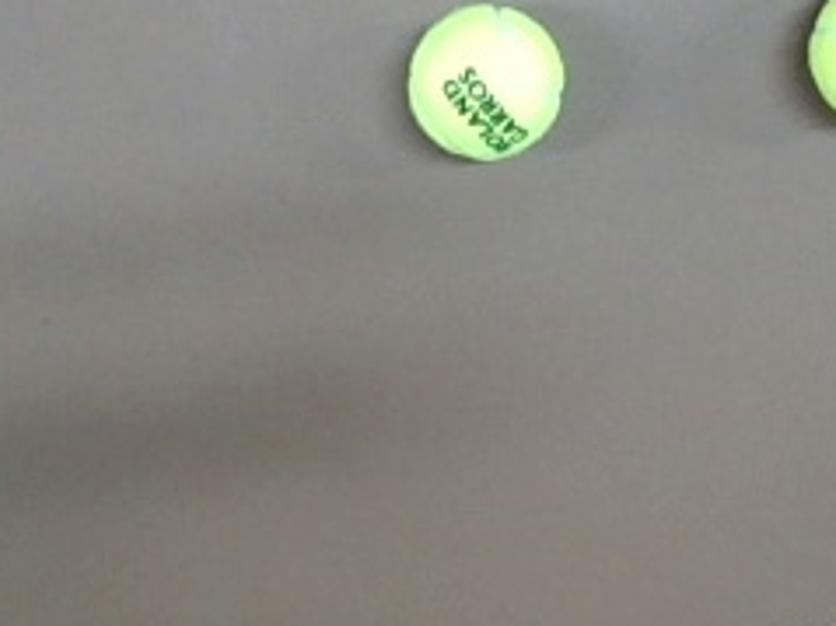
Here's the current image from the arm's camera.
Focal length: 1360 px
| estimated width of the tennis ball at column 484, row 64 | 6.5 centimeters |
